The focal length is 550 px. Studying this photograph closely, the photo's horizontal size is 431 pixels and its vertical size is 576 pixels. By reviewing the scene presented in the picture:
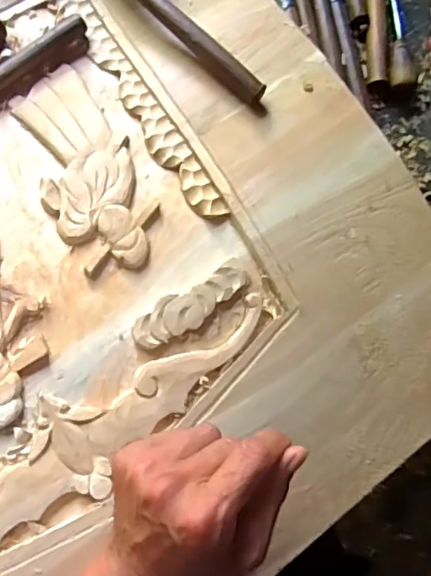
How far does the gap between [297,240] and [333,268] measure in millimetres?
35

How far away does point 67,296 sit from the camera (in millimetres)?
386

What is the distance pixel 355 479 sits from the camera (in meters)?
0.429

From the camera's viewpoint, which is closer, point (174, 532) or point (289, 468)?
point (174, 532)

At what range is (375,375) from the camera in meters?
0.429

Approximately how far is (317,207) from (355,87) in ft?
0.545

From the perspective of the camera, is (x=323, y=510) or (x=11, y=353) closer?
(x=11, y=353)

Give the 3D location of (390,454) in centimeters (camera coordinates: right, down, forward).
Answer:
(13.6, 13.0, 44.1)

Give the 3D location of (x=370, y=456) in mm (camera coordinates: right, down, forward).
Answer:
(119, 130, 433)

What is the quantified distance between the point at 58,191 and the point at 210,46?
0.168m

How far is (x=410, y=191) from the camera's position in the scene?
446 millimetres

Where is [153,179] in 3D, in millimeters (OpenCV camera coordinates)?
(-48, -84, 421)

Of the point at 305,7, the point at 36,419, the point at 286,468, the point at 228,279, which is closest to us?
the point at 286,468

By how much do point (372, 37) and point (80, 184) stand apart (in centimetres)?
33.6

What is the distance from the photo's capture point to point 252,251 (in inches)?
16.31

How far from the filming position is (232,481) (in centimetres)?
29.8

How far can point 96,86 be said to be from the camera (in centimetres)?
44.1

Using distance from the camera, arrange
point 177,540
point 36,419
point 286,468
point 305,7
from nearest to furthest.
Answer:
point 177,540, point 286,468, point 36,419, point 305,7

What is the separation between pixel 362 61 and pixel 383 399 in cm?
32.7

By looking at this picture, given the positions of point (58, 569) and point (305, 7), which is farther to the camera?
point (305, 7)

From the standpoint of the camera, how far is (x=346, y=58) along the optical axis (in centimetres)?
52.6

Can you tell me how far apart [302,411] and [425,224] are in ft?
0.585

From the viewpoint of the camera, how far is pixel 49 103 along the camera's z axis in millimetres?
429
